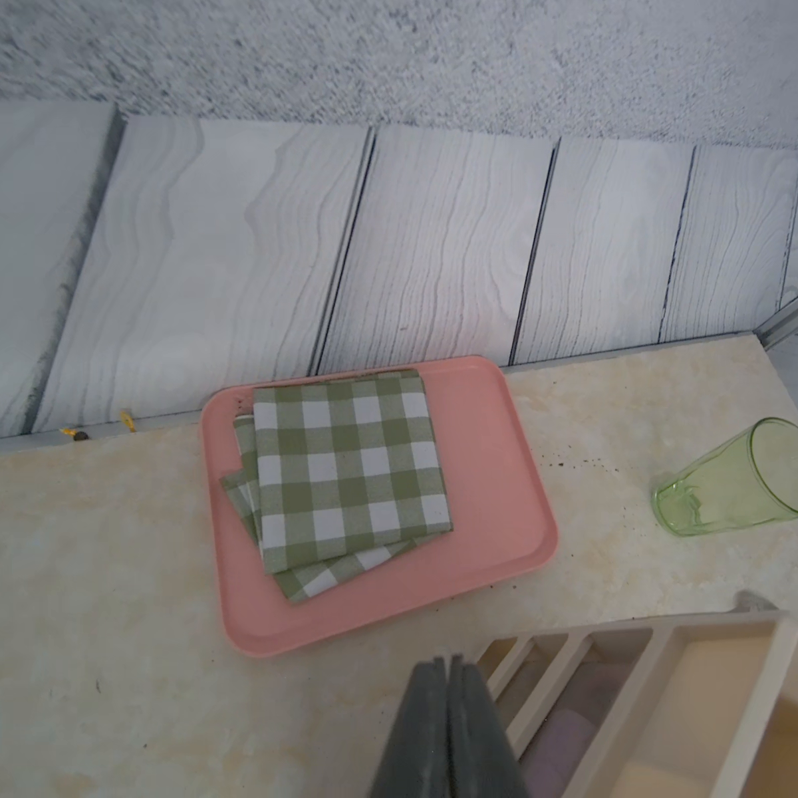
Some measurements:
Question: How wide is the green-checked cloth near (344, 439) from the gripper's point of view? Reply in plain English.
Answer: About 15.7 centimetres.

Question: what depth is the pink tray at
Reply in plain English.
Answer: 42.5 centimetres, roughly.

